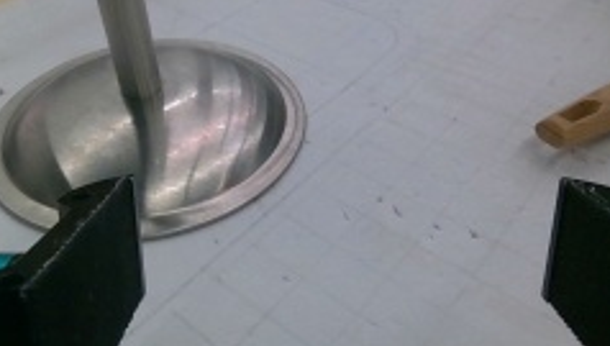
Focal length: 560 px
The distance between the camera and pixel 365,278 comes out to 0.201m.
When pixel 539,257 and pixel 257,116 are compared by camera distance, the farther is pixel 257,116.
From the lens, pixel 534,185 is about 0.238m away.
The camera sees pixel 296,201 at a depth of 0.230m.
A straight line from pixel 365,278 to pixel 485,65 would be 0.163m long.
Measured from the camera, pixel 485,65 is 0.308m away.
Pixel 606,211 sits 0.087m from the camera.
